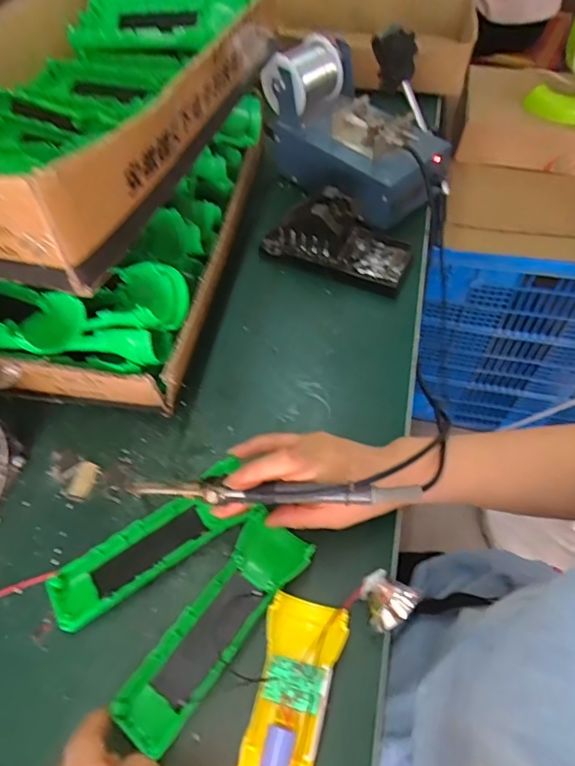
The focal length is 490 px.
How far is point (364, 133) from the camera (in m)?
0.508
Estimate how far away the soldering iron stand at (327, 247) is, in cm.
53.7
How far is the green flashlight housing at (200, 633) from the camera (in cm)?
34.5
